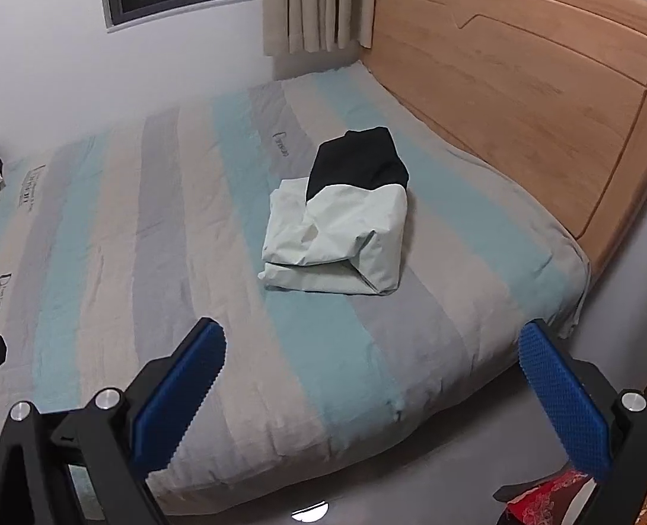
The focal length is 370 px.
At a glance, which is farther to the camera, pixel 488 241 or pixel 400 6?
pixel 400 6

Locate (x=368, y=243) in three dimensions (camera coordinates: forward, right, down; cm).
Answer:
(65.3, 8.2, -3.5)

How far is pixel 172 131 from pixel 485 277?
1.192m

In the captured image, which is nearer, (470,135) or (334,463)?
(334,463)

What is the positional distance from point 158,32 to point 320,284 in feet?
4.255

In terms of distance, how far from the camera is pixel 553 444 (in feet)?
2.823

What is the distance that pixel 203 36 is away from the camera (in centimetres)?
126.5

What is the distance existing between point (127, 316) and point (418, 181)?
79.4 cm

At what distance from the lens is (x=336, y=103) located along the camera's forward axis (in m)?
1.295

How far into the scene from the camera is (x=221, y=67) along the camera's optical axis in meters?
1.382

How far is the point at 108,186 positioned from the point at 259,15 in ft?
3.179

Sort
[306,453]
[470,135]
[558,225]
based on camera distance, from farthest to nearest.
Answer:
[470,135] → [558,225] → [306,453]

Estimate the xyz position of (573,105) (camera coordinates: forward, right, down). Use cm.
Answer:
(60.0, 54.8, -34.1)

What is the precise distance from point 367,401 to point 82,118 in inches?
60.68

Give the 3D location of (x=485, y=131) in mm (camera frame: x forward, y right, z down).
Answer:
(908, 459, -374)

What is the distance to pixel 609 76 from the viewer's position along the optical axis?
0.480 meters

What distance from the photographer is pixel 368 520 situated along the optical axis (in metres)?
0.809

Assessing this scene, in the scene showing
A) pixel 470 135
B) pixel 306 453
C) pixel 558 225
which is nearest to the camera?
pixel 306 453

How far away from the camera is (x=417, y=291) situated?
683mm

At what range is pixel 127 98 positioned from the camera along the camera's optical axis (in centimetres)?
127.4

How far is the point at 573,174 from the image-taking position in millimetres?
667

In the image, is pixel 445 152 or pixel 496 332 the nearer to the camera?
pixel 496 332

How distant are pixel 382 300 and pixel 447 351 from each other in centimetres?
15.7
